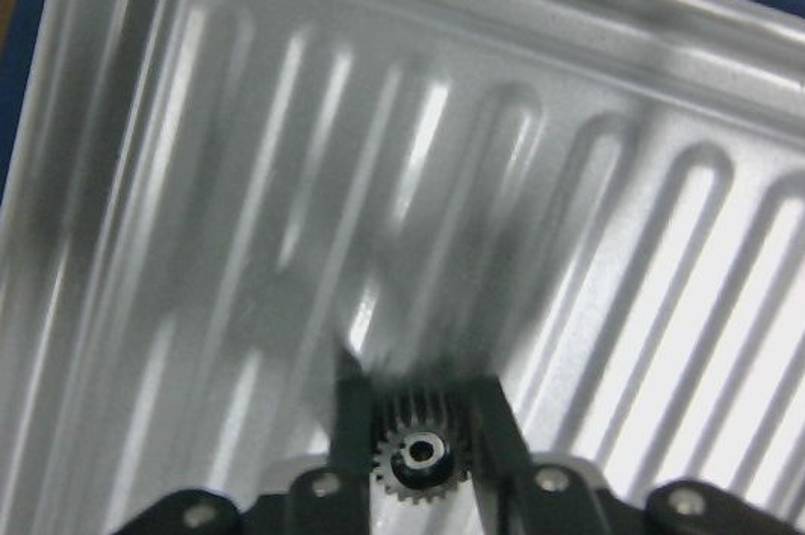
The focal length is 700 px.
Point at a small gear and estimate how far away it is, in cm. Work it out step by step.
Pixel: (421, 458)
Endpoints: (421, 389), (421, 500)
Span in the image = 500 − 389 = 111 px
Actual span ≈ 2.2 cm
Distance from the camera = focal length × actual span ÷ span in the image = 700 × 2.2 ÷ 111 = 13.9 cm
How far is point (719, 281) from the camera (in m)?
0.147
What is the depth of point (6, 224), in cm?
14.9
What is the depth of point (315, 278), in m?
0.150
